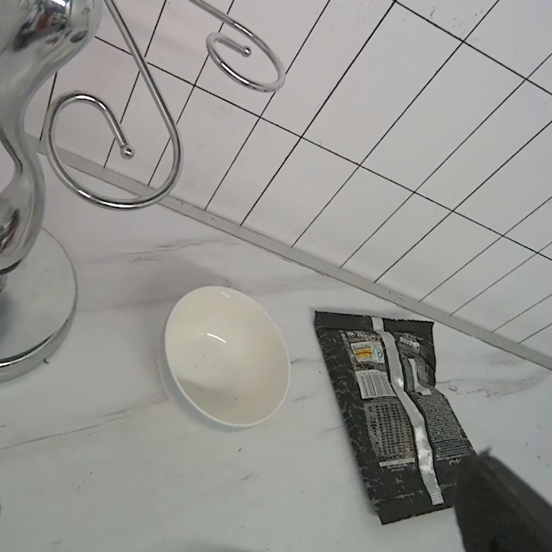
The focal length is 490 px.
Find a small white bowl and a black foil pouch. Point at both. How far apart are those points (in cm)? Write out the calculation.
Small white bowl: at (226, 353), depth ≈ 46.2 cm
Black foil pouch: at (394, 413), depth ≈ 51.3 cm
Difference across the image ≈ 19.2 cm
Depth difference = 51.3 - 46.2 = 5.1 cm
Distance = sqrt(difference across the image^2 + depth difference^2) = sqrt(19.2^2 + 5.1^2) = 19.9 cm
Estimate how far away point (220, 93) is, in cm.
51.4
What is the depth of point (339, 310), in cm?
59.6
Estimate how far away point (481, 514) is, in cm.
8.3
